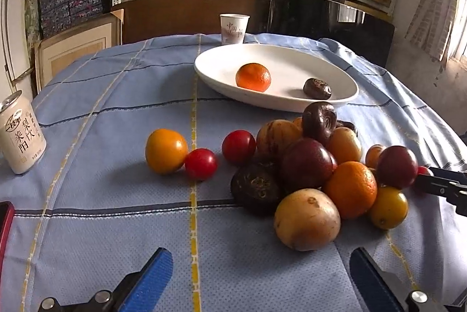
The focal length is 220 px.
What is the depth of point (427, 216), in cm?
18.7
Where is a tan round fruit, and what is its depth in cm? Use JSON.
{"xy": [307, 219], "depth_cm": 13.5}
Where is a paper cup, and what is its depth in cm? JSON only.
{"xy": [234, 24], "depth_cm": 41.9}
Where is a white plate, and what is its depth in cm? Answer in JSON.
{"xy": [291, 66], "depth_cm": 38.3}
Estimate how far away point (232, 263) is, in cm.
14.1
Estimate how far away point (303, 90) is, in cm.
30.2
